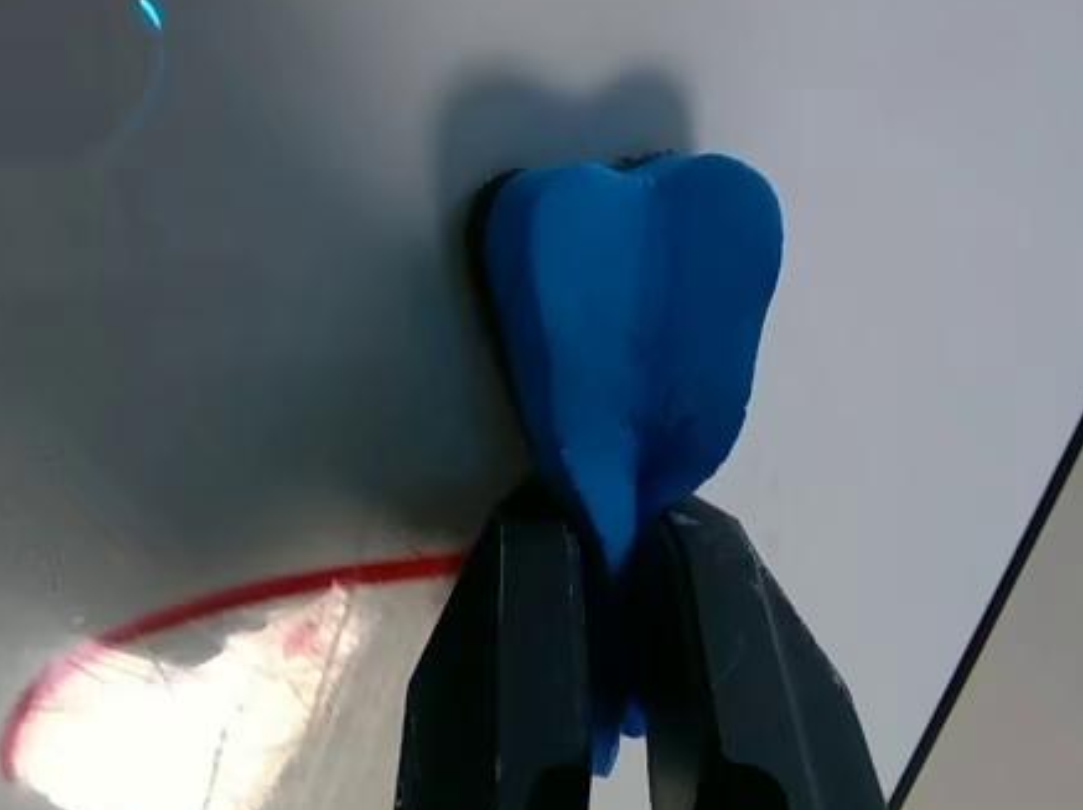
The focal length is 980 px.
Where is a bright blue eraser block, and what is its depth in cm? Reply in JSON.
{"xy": [630, 278], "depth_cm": 11.1}
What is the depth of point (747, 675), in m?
0.089
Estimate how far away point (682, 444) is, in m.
0.117
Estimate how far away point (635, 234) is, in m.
0.110
